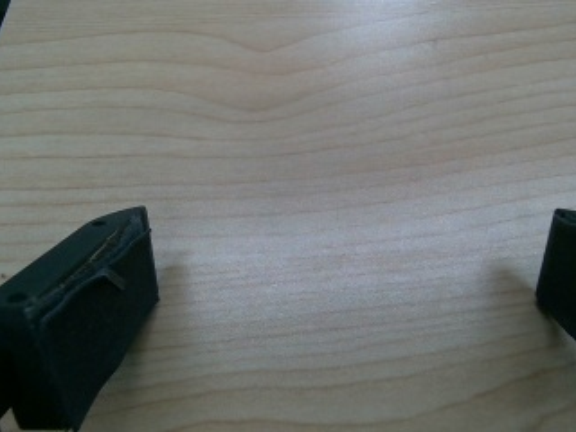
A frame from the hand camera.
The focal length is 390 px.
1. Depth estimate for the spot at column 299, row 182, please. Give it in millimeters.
145mm
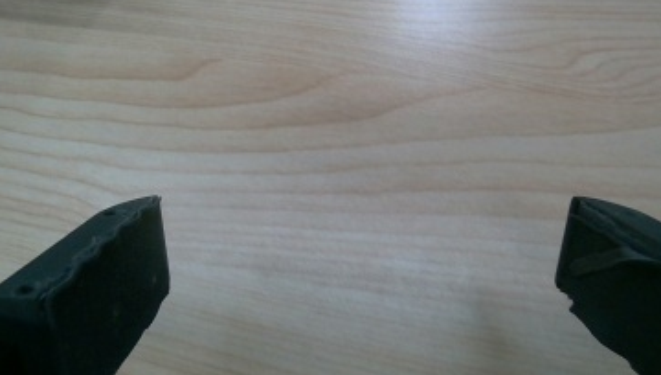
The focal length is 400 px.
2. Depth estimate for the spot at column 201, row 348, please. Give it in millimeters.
115mm
